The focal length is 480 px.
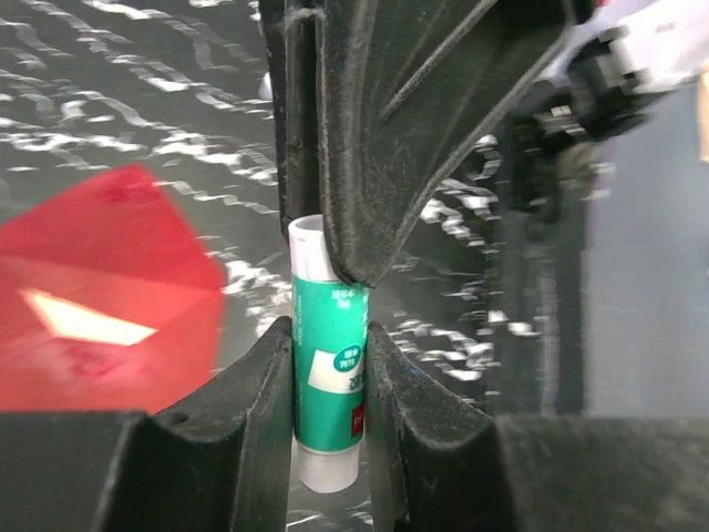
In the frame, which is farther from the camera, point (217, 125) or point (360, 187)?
point (217, 125)

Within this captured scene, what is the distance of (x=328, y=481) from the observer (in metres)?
0.13

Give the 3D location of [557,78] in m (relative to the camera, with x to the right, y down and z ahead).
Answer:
(0.224, -0.207, 0.536)

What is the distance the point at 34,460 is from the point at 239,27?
19.17 inches

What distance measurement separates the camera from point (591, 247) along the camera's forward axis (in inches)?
21.97

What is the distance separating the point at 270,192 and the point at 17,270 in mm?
196

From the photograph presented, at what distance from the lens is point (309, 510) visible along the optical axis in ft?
1.15

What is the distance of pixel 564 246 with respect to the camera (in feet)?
1.77

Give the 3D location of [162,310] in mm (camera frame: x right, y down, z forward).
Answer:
(-141, 33, 345)

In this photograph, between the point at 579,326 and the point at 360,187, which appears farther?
the point at 579,326

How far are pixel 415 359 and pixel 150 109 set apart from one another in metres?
0.31

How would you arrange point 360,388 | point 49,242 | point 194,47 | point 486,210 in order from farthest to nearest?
point 486,210
point 194,47
point 49,242
point 360,388

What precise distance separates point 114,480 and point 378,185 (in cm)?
8.2

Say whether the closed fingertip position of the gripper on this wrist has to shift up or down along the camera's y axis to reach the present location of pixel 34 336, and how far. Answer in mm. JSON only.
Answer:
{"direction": "down", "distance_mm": 27}

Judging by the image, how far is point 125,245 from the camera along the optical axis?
1.118 ft

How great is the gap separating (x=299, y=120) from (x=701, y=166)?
31.41 inches

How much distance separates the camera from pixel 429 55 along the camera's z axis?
0.10m

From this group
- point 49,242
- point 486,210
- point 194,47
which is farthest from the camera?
point 486,210

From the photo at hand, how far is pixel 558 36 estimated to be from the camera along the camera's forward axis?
11.3 cm

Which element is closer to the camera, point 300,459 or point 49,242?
point 300,459

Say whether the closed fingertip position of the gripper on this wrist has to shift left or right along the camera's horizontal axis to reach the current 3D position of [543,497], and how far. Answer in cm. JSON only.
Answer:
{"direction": "right", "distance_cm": 2.0}

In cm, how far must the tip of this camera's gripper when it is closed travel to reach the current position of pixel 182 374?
23.0

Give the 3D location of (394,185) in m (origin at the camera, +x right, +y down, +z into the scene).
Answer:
(0.009, -0.018, 0.109)

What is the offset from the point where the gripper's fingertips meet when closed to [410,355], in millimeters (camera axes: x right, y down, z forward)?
(57, 59, 273)

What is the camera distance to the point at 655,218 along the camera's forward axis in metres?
0.63

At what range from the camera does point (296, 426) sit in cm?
12.7

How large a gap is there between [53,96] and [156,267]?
157 millimetres
